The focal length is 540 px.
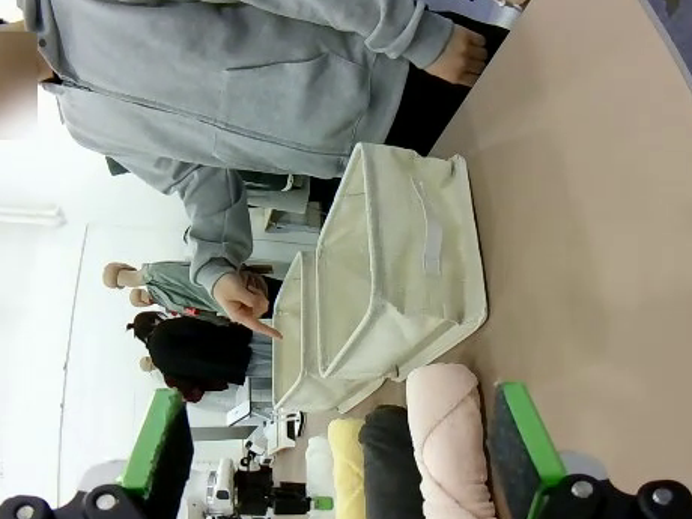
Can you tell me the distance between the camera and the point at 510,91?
55.2cm

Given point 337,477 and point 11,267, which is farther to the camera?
point 11,267

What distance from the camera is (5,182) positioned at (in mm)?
4179

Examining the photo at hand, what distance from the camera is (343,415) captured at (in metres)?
1.038

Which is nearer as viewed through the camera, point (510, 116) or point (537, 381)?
point (537, 381)

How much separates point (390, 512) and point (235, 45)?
621mm

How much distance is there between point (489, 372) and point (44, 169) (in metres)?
4.607

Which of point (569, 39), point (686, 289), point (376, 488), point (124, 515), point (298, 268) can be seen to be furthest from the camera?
point (298, 268)

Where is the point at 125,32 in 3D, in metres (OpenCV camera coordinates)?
(-0.283, -0.291, 0.620)

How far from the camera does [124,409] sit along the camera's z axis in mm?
4310

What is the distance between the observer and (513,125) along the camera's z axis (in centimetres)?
54.2

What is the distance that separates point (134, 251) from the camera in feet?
16.229

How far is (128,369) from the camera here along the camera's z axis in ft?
14.683

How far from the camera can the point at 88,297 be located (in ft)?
14.982

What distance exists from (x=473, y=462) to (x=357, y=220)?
38.7 centimetres

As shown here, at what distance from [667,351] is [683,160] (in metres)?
0.133

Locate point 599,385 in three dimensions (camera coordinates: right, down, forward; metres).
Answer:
(0.199, 0.099, 0.389)

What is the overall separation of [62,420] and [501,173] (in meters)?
4.495

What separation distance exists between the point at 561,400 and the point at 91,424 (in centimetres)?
453.9

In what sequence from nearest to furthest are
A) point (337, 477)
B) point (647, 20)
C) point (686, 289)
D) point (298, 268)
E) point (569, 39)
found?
1. point (686, 289)
2. point (647, 20)
3. point (569, 39)
4. point (337, 477)
5. point (298, 268)

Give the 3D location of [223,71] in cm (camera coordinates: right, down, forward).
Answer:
(-16.2, -24.7, 67.8)

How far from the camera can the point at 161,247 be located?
5.078 meters

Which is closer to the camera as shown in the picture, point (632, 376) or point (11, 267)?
point (632, 376)
